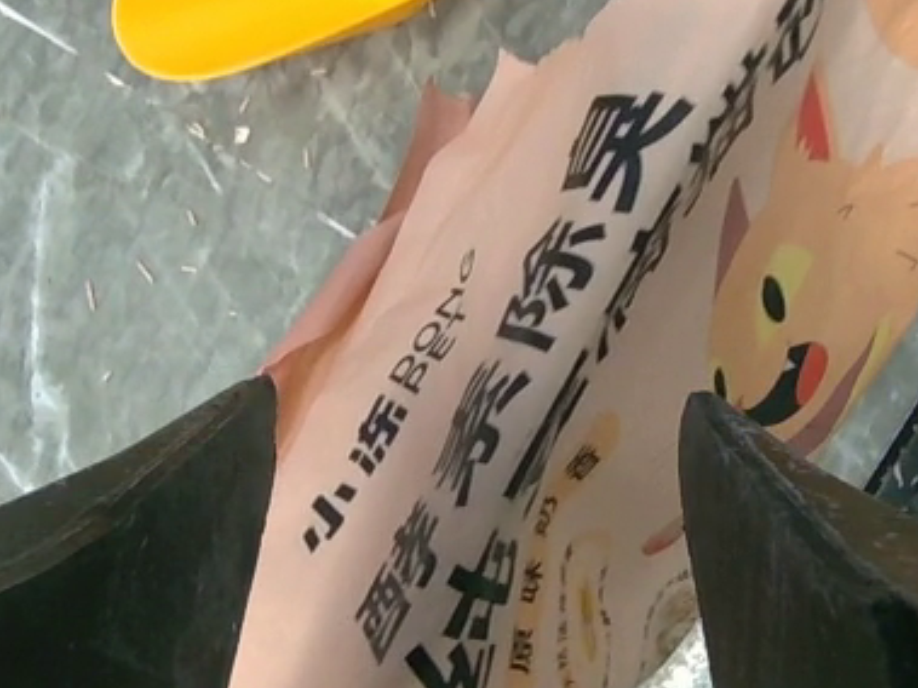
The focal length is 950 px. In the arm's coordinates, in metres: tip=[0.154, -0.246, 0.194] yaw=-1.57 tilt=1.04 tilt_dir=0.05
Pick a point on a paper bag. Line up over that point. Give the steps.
Paper bag: pixel (698, 202)
Going straight down, the gripper lands at: (481, 408)
Gap right in the picture ≈ 0.038 m
Gap up in the picture ≈ 0.040 m
Picture right, in the arm's axes = (cos(yaw), sin(yaw)) = (cos(-1.57), sin(-1.57)) = (0.001, -1.000)
Picture up, in the arm's axes = (-sin(yaw), cos(yaw)) = (1.000, 0.001)
Move = gap right * picture right + gap up * picture up = 0.038 * (0.001, -1.000) + 0.040 * (1.000, 0.001) = (0.040, -0.038) m
Goal = tip + move = (0.154, -0.246) + (0.040, -0.038) = (0.194, -0.284) m
Length of the move = sqrt(0.040^2 + (-0.038)^2) = 0.055 m
Lined up to begin with (within 0.02 m)? 0.055 >= 0.02, so no
